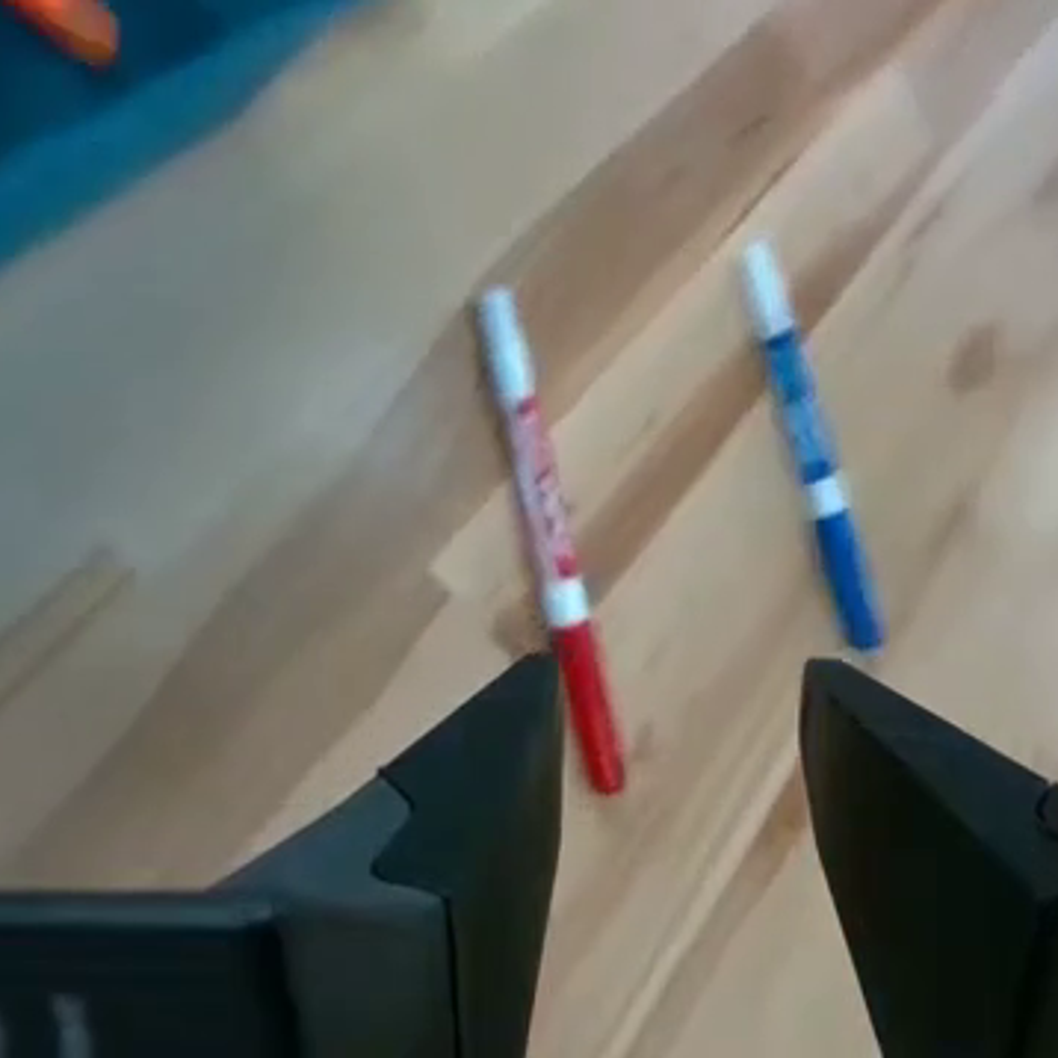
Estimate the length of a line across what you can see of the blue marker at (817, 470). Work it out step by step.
Real size ≈ 13.9 cm
Edges: (751, 242), (869, 648)
Size in the image = √((869 − 751)² + (648 − 242)²) = 423 px
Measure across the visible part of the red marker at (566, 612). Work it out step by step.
Real size ≈ 14.0 cm
Edges: (494, 289), (607, 794)
Size in the image = √((607 − 494)² + (794 − 289)²) = 517 px
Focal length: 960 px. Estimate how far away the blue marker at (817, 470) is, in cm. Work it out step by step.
Distance = focal length × real size / size in the image = 960 × 13.9 / 423 = 31.5 cm
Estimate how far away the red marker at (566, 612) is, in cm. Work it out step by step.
Distance = focal length × real size / size in the image = 960 × 14.0 / 517 = 26.0 cm
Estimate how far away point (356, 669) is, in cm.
22.9
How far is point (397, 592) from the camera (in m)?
0.236
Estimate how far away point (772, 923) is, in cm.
29.2
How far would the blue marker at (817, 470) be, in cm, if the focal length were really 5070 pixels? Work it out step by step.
Distance = focal length × real size / size in the image = 5070 × 13.9 / 423 = 166.6 cm
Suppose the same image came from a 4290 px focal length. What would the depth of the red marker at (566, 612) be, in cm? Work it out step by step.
Distance = focal length × real size / size in the image = 4290 × 14.0 / 517 = 116.2 cm
